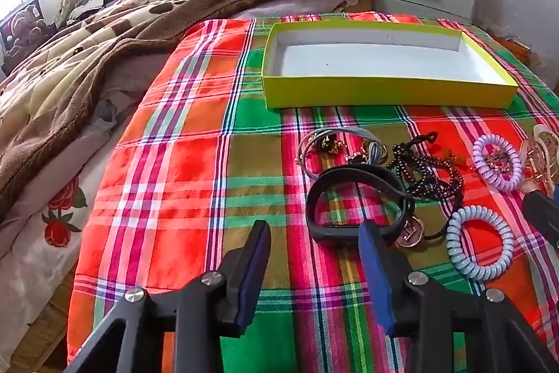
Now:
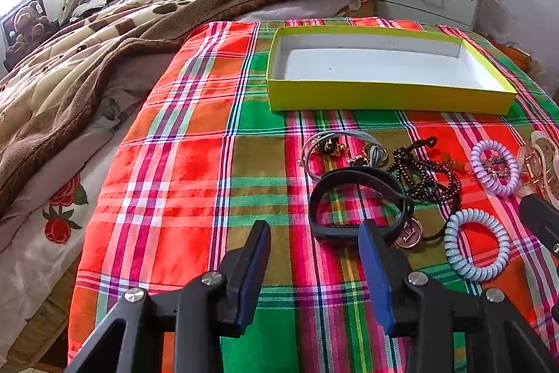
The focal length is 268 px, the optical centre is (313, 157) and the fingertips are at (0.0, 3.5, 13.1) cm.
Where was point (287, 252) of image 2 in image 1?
[284, 253]
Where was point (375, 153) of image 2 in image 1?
[374, 150]
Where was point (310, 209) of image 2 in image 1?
[307, 209]
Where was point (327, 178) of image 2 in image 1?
[325, 176]
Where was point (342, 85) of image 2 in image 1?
[340, 80]
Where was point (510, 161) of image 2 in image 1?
[512, 155]
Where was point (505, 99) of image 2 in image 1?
[506, 93]
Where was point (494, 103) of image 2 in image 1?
[495, 96]
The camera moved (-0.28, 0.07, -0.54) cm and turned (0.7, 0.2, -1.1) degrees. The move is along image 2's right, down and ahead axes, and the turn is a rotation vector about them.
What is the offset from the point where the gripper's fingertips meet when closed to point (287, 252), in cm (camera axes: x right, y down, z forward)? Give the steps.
Match in image 1: (284, 253)
Lens distortion: small
Without the rotation = (284, 253) rotated by (-0.7, -0.2, 1.1) degrees = (281, 256)
Disparity in x = 281 - 287 = -6 px, too small to triangulate
Depth: about 16.0 cm
Right of the camera: about -1.6 cm
Down from the camera: about 5.9 cm
From the fingertips = (right, down, depth) - fingertips = (-1.6, 5.9, 16.0) - (0.0, 3.5, 13.1) = (-1.6, 2.4, 2.9) cm
Would the fingertips close on that exact spot? no
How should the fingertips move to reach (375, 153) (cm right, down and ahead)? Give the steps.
Match in image 1: (374, 150)
Lens distortion: small
Without the rotation = (374, 150) rotated by (-0.7, -0.2, 1.1) degrees = (373, 154)
Disparity in x = 373 - 375 = -2 px, too small to triangulate
Depth: about 20.5 cm
Right of the camera = (x - centre x) * depth / focal length = (375 - 313) * 20.5 / 268 = 4.7 cm
Down from the camera = (y - centre y) * depth / focal length = (153 - 157) * 20.5 / 268 = -0.3 cm
From the fingertips = (right, down, depth) - fingertips = (4.7, -0.3, 20.5) - (0.0, 3.5, 13.1) = (4.7, -3.8, 7.4) cm
Would the fingertips close on that exact spot? no
